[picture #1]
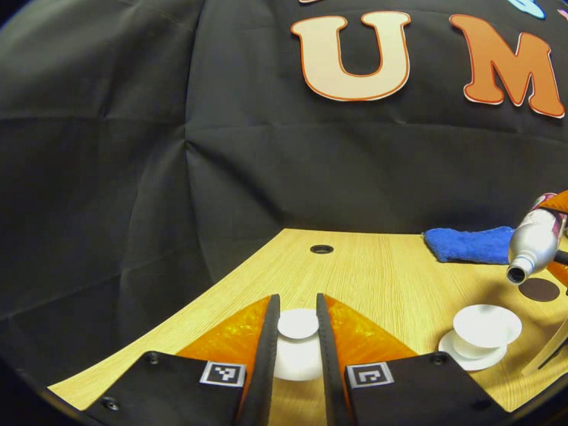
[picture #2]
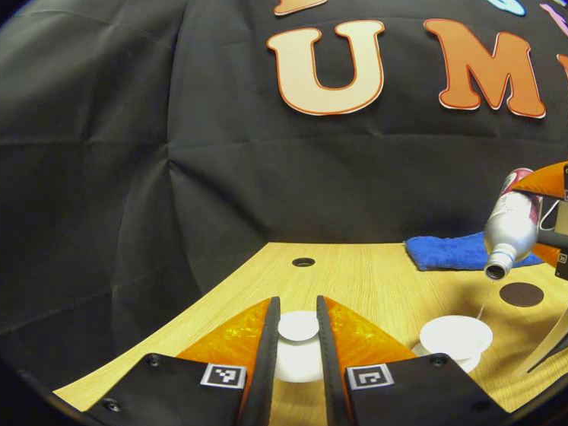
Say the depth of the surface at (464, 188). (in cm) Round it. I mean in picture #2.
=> 51 centimeters.
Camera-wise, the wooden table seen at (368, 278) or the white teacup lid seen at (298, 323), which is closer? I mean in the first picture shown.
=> The white teacup lid.
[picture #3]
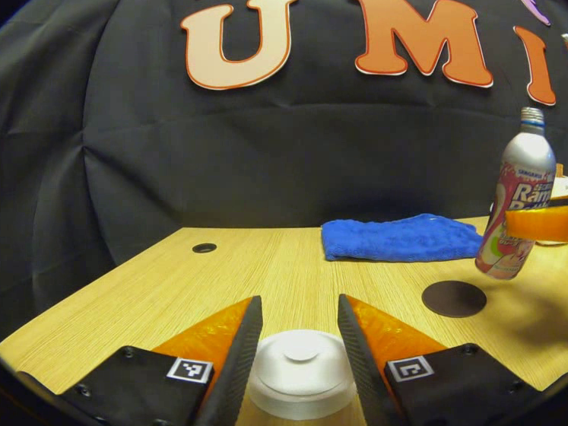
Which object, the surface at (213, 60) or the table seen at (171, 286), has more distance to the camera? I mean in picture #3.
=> The surface at (213, 60) is the farther one.
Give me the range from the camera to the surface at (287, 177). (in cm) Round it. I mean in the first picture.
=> Roughly 67 centimeters.
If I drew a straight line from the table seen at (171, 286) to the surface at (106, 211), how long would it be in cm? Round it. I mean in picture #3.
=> Looks like 44 centimeters.
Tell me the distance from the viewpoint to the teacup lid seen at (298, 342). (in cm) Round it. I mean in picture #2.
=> The teacup lid seen at (298, 342) sits about 11 centimeters away.
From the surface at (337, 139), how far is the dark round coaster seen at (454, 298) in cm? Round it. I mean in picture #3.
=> 43 centimeters
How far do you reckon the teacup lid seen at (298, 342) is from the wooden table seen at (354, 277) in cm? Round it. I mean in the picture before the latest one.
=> roughly 42 centimeters
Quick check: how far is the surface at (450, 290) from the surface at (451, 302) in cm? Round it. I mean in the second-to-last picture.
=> The distance is about 4 centimeters.
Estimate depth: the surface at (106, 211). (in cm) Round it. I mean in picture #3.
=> Maybe 60 centimeters.
